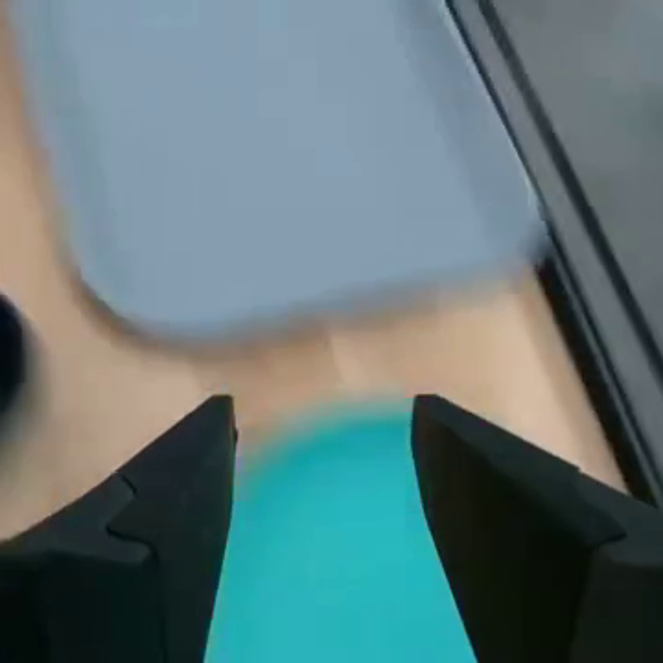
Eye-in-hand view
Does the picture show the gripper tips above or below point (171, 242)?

below

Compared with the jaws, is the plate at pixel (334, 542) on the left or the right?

right

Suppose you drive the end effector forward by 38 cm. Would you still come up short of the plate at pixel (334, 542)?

no

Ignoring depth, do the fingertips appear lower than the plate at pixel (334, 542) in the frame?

no

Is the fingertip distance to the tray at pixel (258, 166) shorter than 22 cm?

no

